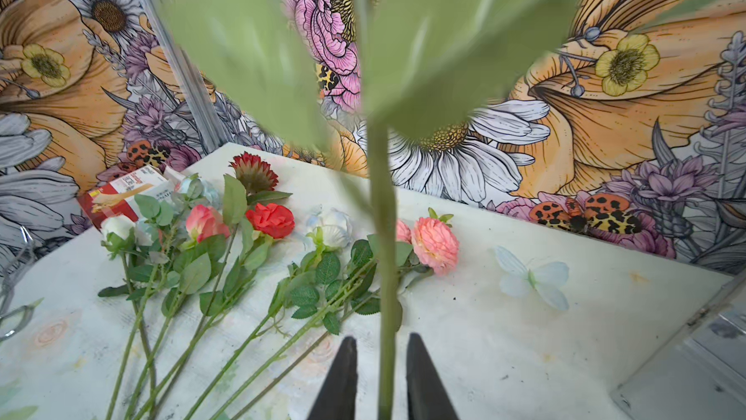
Given the gripper's current pointing direction, how far ahead of the fingertips is the red flower?
about 32.8 centimeters
For alignment with the red flower, would you move the gripper left or right?
left
